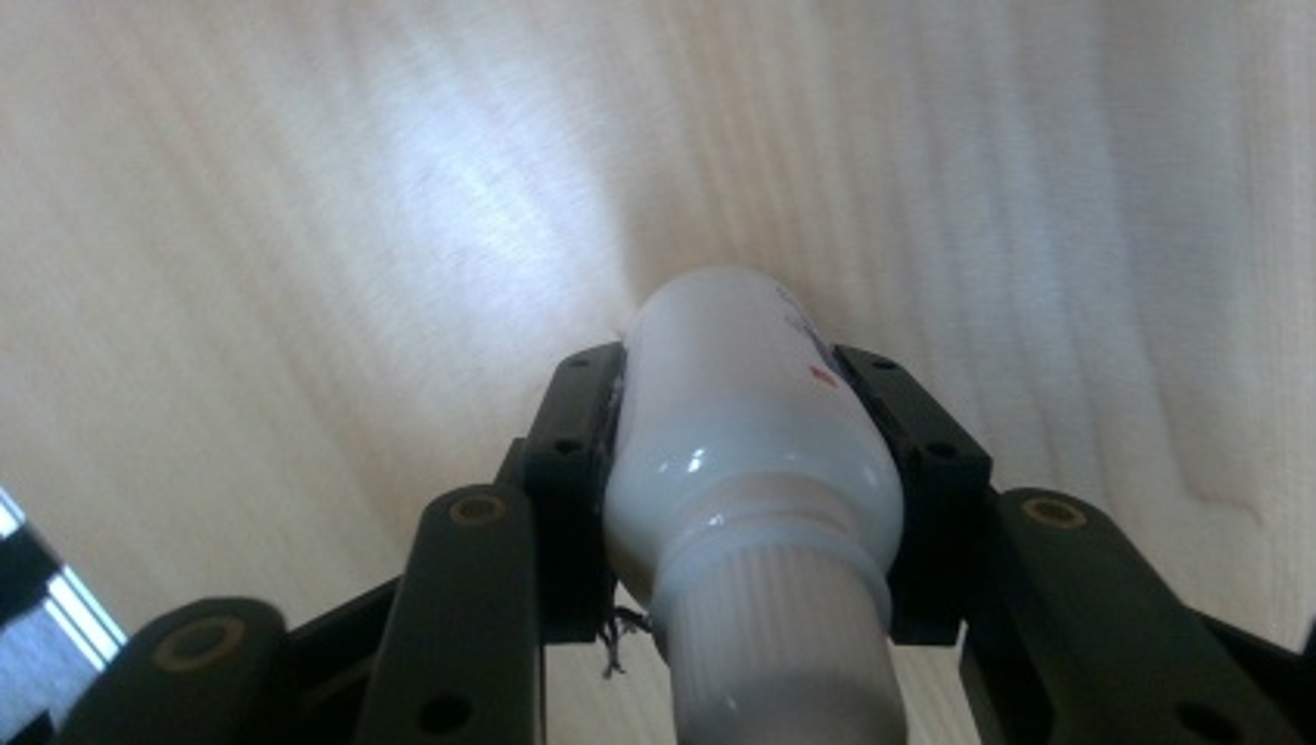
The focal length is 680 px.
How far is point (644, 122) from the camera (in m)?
0.12
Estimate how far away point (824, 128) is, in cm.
11.4
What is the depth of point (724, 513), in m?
0.07
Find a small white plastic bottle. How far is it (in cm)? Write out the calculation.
Location: (746, 451)
Edges: (603, 508), (901, 504)
Size in the image = √((901 − 603)² + (508 − 504)²) = 298 px
True size ≈ 3.3 cm
Depth = focal length × true size / size in the image = 680 × 3.3 / 298 = 7.5 cm
